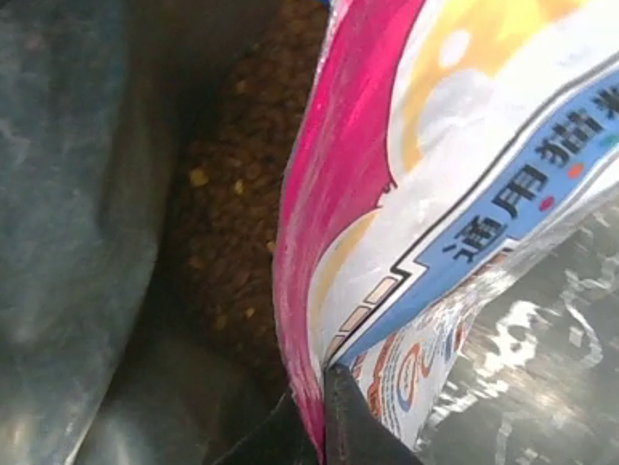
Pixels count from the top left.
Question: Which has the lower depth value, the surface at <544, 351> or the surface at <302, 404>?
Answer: surface at <302, 404>

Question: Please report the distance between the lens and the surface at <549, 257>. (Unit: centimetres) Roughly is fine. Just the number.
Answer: 39

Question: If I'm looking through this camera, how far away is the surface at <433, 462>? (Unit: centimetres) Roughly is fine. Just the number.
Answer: 43

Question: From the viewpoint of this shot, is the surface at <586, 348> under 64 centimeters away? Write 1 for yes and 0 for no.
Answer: 1

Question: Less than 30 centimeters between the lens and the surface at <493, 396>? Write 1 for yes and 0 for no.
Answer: 0

